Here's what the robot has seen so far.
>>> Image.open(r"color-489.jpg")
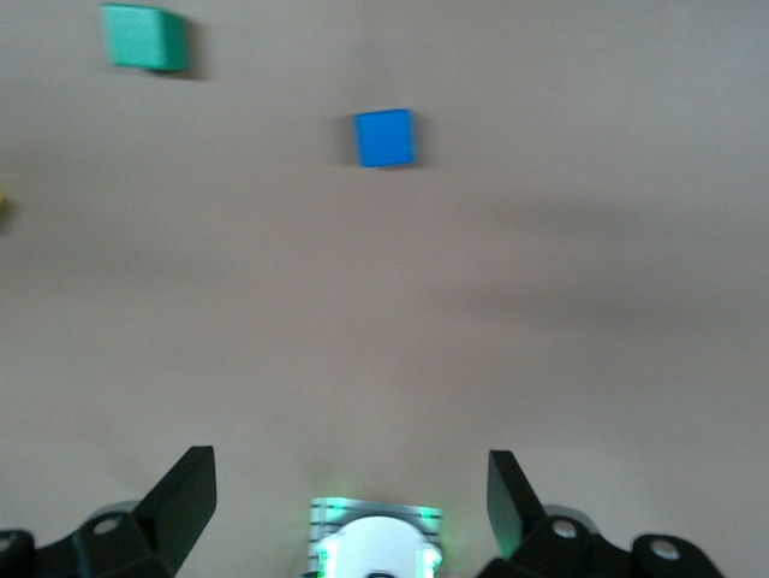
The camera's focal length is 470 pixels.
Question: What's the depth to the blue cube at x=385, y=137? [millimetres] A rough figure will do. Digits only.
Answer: 441

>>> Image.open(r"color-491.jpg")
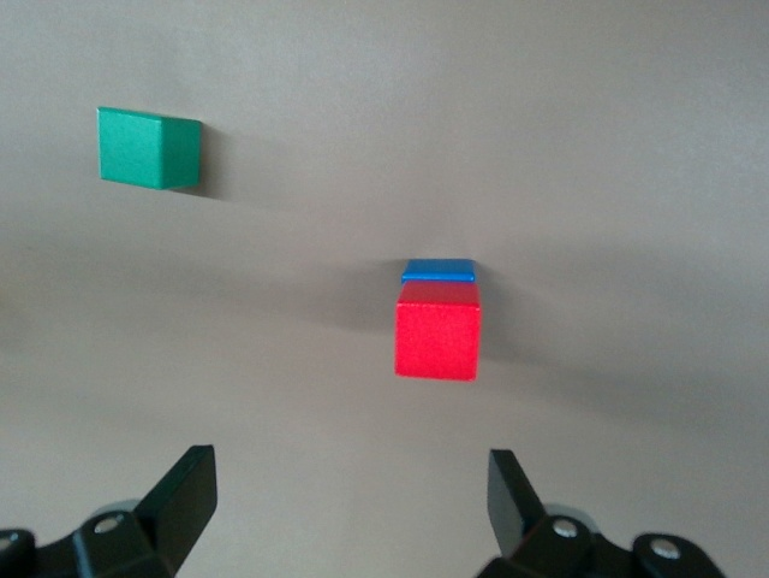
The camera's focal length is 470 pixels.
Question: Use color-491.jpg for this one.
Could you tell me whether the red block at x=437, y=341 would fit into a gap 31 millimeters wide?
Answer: no

